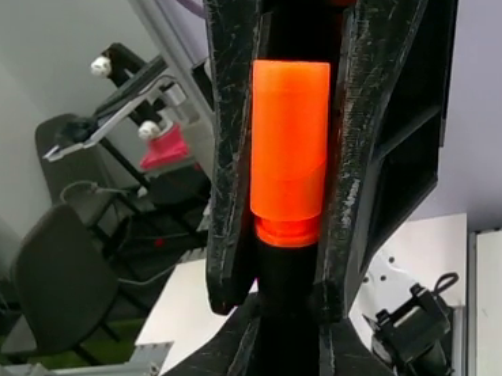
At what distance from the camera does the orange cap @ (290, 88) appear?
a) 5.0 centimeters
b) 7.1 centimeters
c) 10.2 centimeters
c
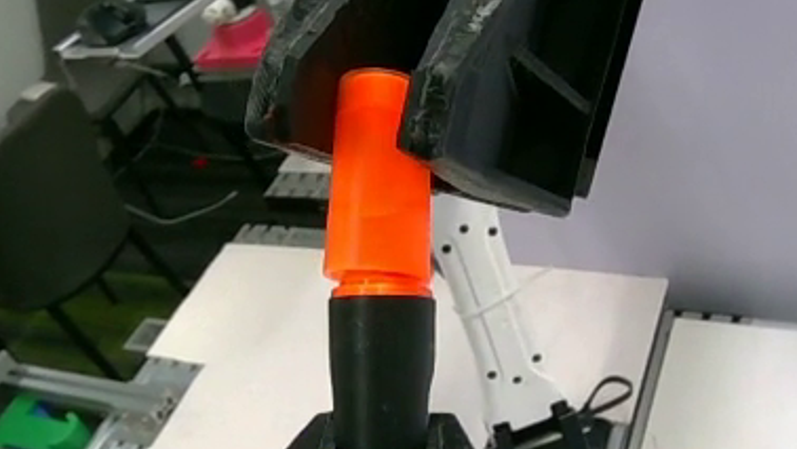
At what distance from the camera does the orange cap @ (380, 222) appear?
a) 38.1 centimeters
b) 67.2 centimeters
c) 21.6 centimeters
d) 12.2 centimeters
d
